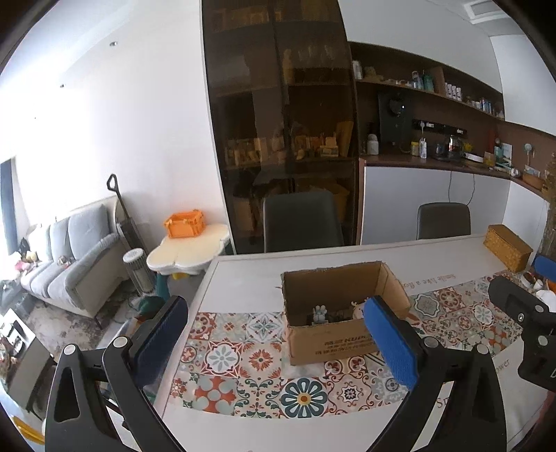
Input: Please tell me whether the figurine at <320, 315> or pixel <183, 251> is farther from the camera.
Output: Pixel <183, 251>
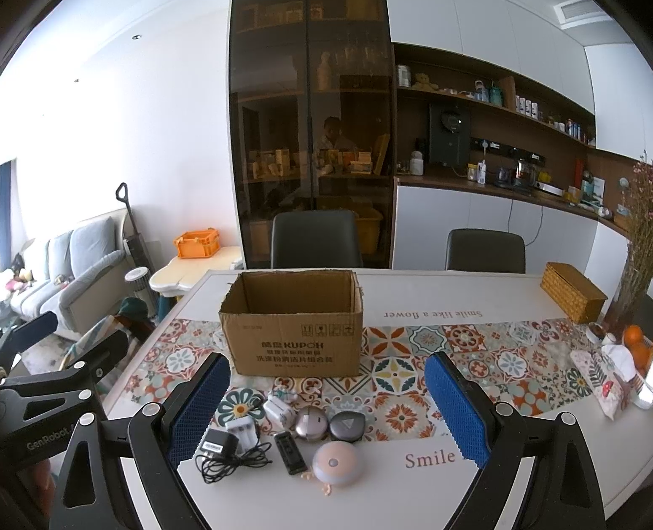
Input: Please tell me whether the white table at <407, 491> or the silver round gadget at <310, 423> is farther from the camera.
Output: The silver round gadget
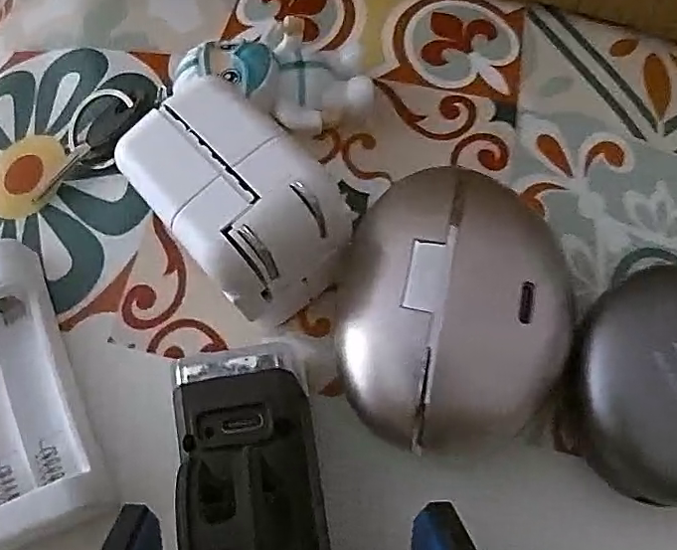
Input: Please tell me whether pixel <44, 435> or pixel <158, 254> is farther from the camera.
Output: Pixel <158, 254>
